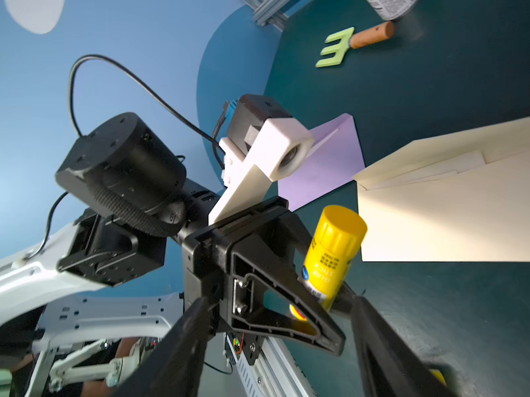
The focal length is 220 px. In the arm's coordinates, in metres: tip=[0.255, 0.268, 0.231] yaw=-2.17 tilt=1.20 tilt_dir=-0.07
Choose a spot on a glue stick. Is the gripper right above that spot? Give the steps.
Glue stick: at (342, 228)
Spot straight below the gripper: (464, 312)
Error right in the picture ≈ 0.016 m (measured parallel to the ground, though from here the point appears left of the landing spot)
Error up in the picture ≈ 0.037 m
Picture right, in the arm's axes = (cos(yaw), sin(yaw)) = (cos(-2.17), sin(-2.17)) = (-0.564, -0.826)
Picture up, in the arm's axes = (-sin(yaw), cos(yaw)) = (0.826, -0.564)
Move = error right · picture right + error up · picture up = 0.016 · (-0.564, -0.826) + 0.037 · (0.826, -0.564) = (0.022, -0.034) m
New position = tip + move = (0.255, 0.268) + (0.022, -0.034) = (0.277, 0.234) m
Length of the move = √(0.022² + (-0.034)²) = 0.040 m
Lined up (within 0.02 m)? 0.040 ≥ 0.02, so no
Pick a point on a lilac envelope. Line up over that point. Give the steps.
Lilac envelope: at (329, 168)
Spot straight below the gripper: (464, 312)
Error right in the picture ≈ -0.136 m
Error up in the picture ≈ 0.213 m
Picture right, in the arm's axes = (cos(yaw), sin(yaw)) = (cos(-2.17), sin(-2.17)) = (-0.564, -0.826)
Picture up, in the arm's axes = (-sin(yaw), cos(yaw)) = (0.826, -0.564)
Move = error right · picture right + error up · picture up = -0.136 · (-0.564, -0.826) + 0.213 · (0.826, -0.564) = (0.253, -0.008) m
New position = tip + move = (0.255, 0.268) + (0.253, -0.008) = (0.508, 0.260) m
Length of the move = √(0.253² + (-0.008)²) = 0.253 m
Lined up before moving (within 0.02 m)? 0.253 ≥ 0.02, so no
